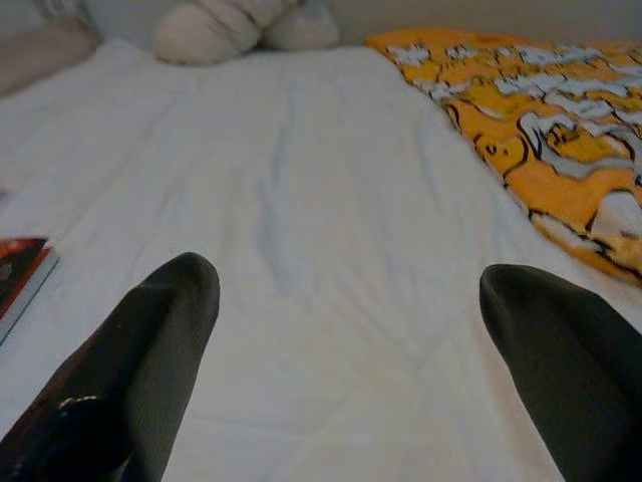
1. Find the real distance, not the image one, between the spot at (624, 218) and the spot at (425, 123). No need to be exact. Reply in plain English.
A straight line from the spot at (624, 218) to the spot at (425, 123) would be 12 inches long.
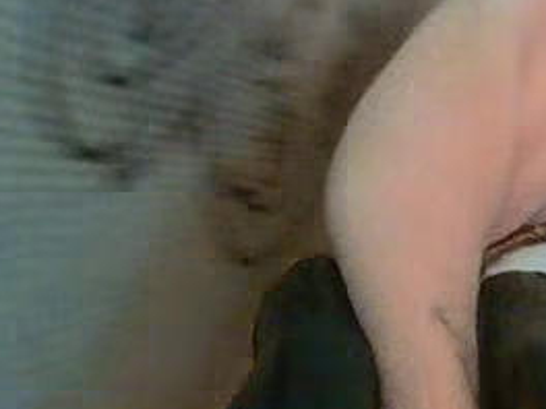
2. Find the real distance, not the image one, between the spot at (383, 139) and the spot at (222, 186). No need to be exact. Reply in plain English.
A straight line from the spot at (383, 139) to the spot at (222, 186) would be 1 inch long.
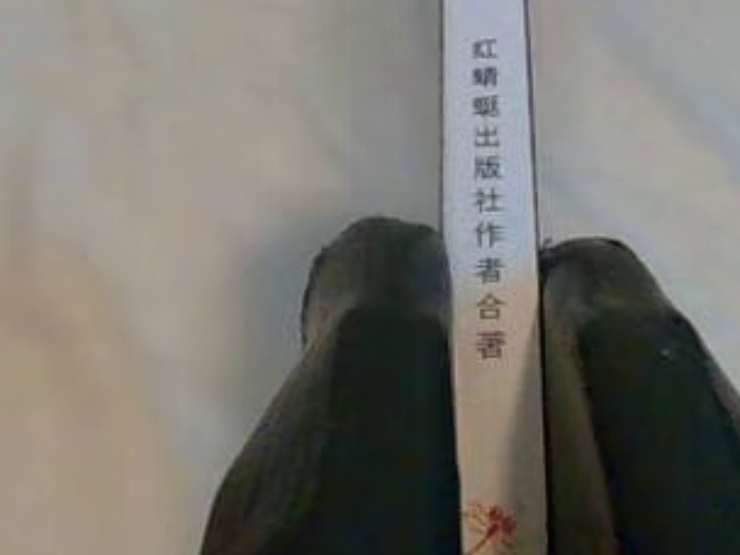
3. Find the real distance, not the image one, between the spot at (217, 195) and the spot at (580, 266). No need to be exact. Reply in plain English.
A straight line from the spot at (217, 195) to the spot at (580, 266) would be 12 inches long.
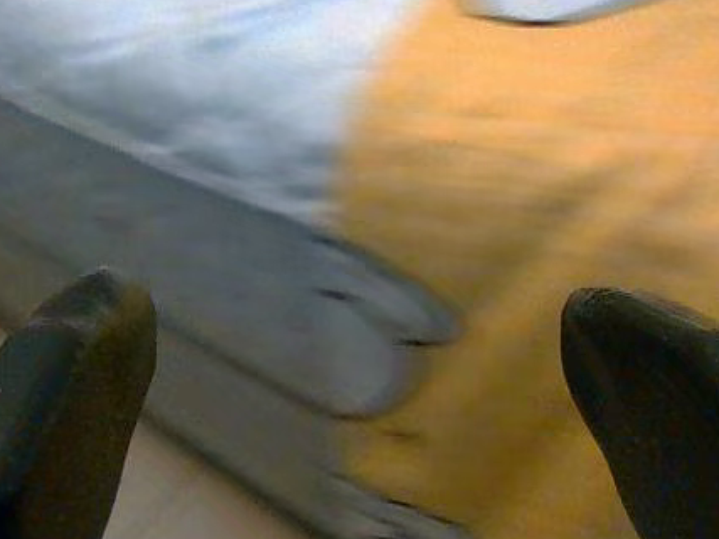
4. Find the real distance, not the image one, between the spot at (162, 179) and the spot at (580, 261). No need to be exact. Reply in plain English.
A straight line from the spot at (162, 179) to the spot at (580, 261) would be 11 inches long.
